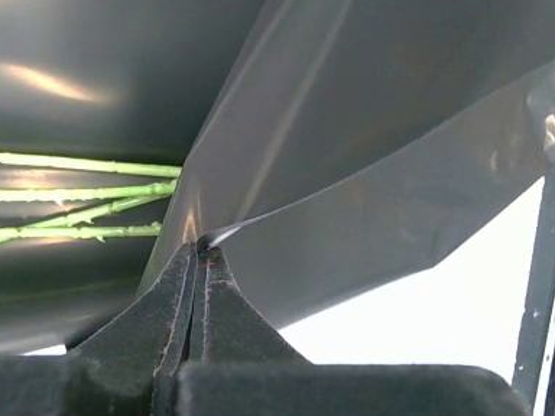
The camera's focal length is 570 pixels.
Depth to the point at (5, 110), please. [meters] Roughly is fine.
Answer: around 0.25m
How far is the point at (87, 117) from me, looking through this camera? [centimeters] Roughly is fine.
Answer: around 25cm
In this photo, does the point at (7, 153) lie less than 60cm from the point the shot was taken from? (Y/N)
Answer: Y
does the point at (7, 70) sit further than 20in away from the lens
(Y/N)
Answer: N
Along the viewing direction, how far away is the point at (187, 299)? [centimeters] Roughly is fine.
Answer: around 11cm
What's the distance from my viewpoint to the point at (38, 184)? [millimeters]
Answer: around 260mm
